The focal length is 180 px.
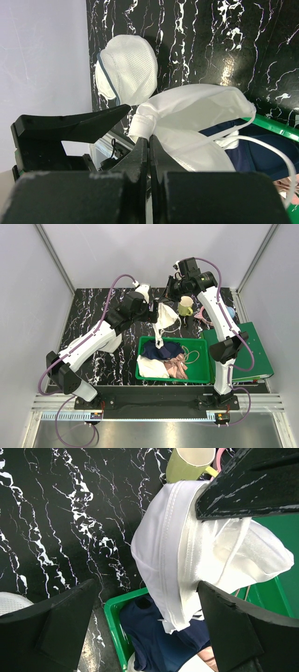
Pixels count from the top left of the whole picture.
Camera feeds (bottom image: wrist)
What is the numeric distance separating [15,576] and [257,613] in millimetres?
429

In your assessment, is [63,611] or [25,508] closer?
[63,611]

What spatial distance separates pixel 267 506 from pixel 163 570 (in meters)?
0.070

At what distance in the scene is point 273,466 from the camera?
0.278 feet

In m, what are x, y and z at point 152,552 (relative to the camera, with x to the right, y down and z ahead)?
(0.001, -0.006, 0.129)

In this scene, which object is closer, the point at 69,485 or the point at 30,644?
the point at 30,644

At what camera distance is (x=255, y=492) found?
91 mm

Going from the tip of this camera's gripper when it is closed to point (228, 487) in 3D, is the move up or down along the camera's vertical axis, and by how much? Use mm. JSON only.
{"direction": "up", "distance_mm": 59}

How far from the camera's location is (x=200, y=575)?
0.455 feet

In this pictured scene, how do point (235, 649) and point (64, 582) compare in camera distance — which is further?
point (64, 582)

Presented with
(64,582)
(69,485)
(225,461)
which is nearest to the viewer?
(64,582)

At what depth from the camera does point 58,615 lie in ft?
0.290

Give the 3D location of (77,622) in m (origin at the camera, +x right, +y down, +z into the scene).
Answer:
(-0.045, 0.037, 0.112)

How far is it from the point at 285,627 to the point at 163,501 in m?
0.094

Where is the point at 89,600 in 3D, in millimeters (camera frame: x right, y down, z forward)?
(-44, 28, 131)

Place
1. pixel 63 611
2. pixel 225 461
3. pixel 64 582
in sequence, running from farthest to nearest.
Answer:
pixel 225 461, pixel 64 582, pixel 63 611

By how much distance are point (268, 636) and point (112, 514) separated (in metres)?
0.403

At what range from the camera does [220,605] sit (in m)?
0.105

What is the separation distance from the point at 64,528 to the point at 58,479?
11.8 cm

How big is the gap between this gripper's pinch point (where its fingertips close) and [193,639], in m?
0.226

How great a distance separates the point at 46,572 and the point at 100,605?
13.3 centimetres

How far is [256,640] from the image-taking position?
0.069 meters

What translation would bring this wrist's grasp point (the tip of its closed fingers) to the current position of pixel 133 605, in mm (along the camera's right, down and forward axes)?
(-30, 64, 196)

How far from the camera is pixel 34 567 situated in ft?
1.226

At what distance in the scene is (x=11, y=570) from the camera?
365 mm

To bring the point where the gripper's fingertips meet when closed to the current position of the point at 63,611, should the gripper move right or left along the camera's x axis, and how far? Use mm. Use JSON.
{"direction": "left", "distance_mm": 43}

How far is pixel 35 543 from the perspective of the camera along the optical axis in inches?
15.00
